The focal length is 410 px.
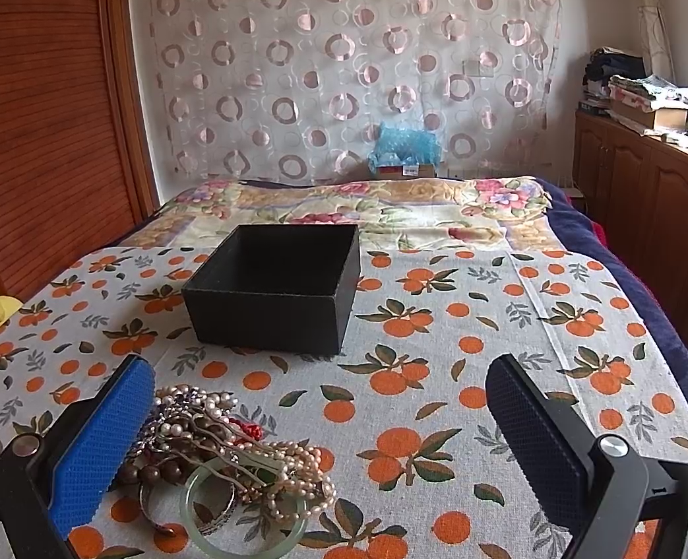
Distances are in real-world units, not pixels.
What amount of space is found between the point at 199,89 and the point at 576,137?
2150 mm

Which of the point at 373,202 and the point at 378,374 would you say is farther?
the point at 373,202

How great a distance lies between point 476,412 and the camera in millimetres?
258

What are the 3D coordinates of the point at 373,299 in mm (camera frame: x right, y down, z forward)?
(27, 19, 381)

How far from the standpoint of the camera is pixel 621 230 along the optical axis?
154.9 centimetres

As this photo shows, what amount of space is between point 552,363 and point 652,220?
1.500 metres

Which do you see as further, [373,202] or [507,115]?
[507,115]

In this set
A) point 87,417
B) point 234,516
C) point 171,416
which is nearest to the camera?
point 87,417

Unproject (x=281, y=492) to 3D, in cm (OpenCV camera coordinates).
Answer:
(-3.4, 12.1, 20.7)

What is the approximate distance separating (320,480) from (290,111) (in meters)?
2.126

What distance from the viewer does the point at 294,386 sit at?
29.3 cm

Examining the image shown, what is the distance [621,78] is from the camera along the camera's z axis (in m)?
1.320

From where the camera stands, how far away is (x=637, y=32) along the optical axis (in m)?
1.438

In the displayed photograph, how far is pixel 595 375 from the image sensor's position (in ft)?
0.872

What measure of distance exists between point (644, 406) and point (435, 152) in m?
1.898

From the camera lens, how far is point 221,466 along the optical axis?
8.46 inches

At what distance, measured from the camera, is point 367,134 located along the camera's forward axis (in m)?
2.097
